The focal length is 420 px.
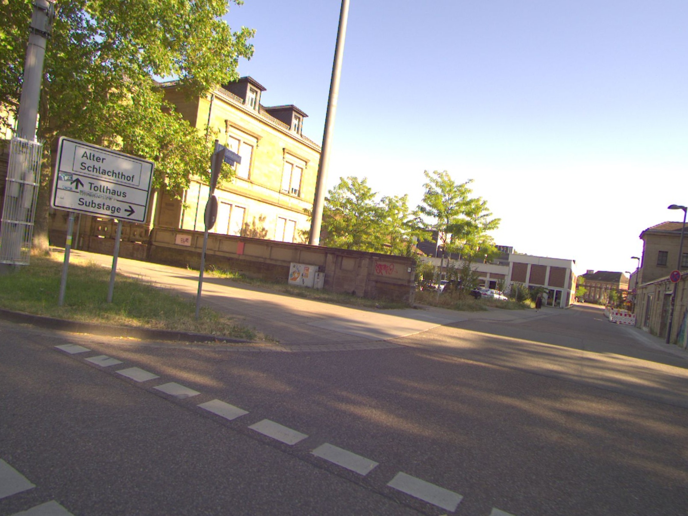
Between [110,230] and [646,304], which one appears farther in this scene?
[646,304]

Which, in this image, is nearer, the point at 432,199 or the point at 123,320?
the point at 123,320

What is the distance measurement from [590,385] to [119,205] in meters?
8.76

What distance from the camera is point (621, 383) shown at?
6869 millimetres

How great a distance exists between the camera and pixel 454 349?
8.15 m

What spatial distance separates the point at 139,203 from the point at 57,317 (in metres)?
2.56

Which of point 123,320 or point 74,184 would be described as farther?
point 74,184

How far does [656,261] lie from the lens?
38165 mm

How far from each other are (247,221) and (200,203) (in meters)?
3.83

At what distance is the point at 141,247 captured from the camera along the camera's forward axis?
21.7 meters

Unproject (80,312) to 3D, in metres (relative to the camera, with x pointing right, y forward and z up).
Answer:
(-4.50, 7.30, -0.90)

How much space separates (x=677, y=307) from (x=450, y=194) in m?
12.6

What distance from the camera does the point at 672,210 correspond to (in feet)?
67.9

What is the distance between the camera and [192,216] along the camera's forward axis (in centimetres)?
2363

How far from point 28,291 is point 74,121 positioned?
11.1 m

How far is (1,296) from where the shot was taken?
7.89 metres

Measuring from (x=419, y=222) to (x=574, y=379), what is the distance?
52.8 feet

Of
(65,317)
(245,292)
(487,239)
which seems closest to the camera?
(65,317)

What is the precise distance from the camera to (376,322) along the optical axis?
1021 cm

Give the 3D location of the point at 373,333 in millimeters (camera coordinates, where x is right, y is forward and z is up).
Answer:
(604, 8798, -1523)

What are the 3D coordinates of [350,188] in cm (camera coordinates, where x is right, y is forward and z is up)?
(37, 2439, 383)

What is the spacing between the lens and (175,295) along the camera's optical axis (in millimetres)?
11150

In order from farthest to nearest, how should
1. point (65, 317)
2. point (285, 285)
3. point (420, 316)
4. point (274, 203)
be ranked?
point (274, 203) → point (285, 285) → point (420, 316) → point (65, 317)
